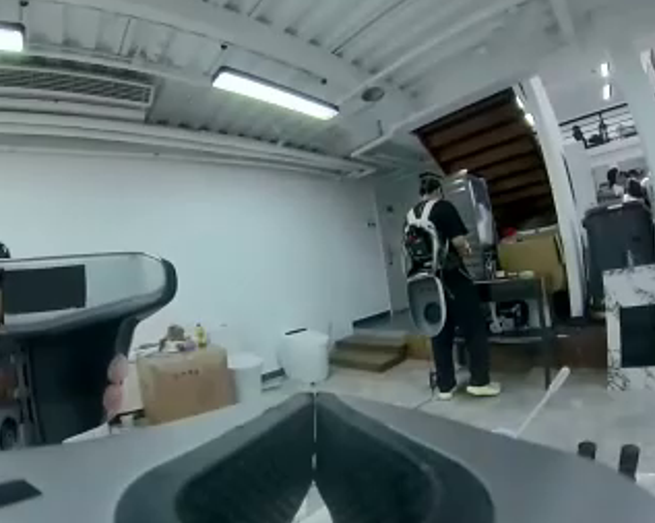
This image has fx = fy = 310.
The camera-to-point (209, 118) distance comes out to 2.9 m.
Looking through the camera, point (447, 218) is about 2.1 m away.
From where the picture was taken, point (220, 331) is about 2.8 m away.
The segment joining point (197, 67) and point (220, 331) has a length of 2.3 m.
